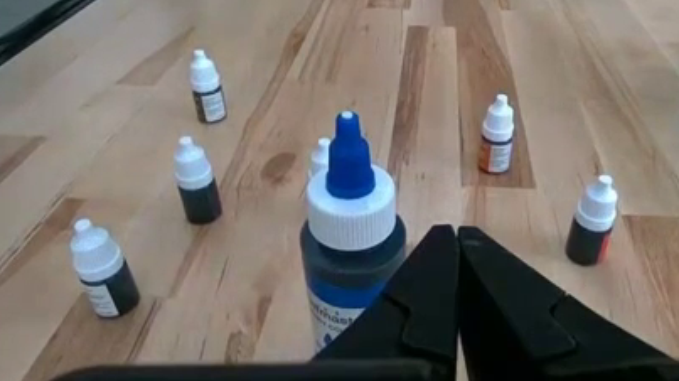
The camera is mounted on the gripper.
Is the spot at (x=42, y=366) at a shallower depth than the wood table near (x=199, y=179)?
Yep.
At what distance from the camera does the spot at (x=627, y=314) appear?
23.9cm.
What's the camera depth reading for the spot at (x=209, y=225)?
30.4cm.
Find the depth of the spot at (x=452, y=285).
7.7cm.
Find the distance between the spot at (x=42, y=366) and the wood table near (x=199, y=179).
10.2cm.
